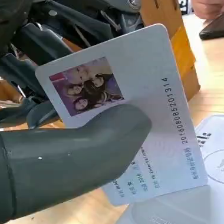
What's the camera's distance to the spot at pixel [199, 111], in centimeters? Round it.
Its depth is about 24 cm.
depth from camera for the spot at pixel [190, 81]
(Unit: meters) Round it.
It's about 0.26 m away.
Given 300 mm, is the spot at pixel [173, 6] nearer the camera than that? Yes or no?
yes
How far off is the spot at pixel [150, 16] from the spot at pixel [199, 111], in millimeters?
Best guess: 100 mm.
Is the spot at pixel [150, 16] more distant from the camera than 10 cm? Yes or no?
yes
